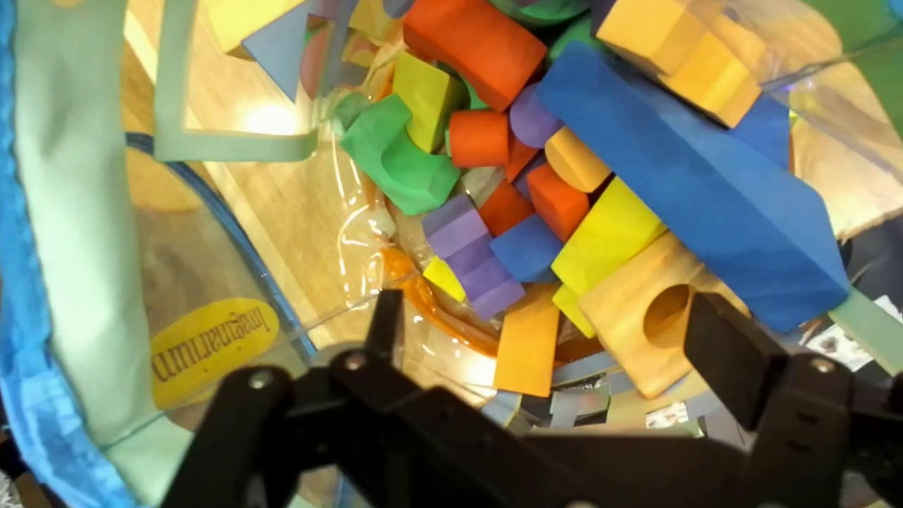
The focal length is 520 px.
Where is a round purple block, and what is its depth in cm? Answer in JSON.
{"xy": [534, 116], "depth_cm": 29.2}
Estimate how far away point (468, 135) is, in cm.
32.6
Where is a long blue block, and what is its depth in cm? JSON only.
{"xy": [699, 184], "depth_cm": 23.4}
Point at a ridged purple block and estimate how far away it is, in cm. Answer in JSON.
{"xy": [475, 257], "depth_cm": 34.8}
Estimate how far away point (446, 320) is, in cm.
40.7
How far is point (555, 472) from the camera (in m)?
0.074
